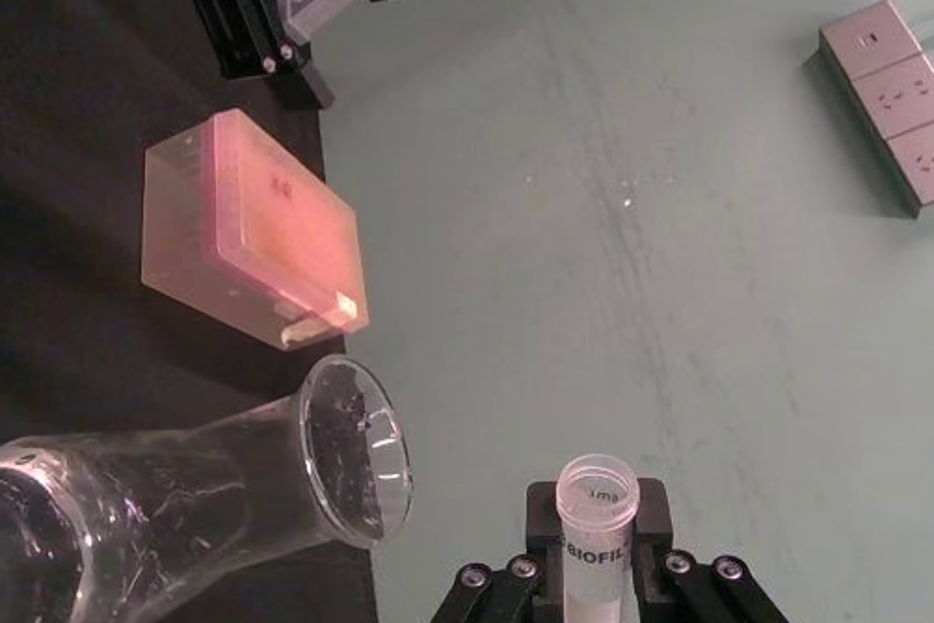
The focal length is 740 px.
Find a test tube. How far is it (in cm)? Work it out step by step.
Location: (596, 486)
Endpoints: (564, 553), (629, 553)
Size in pixels = 629 - 564 = 65 px
True size: about 1.3 cm
Depth = focal length * true size / size in pixels = 740 * 1.3 / 65 = 14.8 cm
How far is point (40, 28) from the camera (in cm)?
32.8
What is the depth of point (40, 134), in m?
0.307
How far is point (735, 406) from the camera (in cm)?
75.3
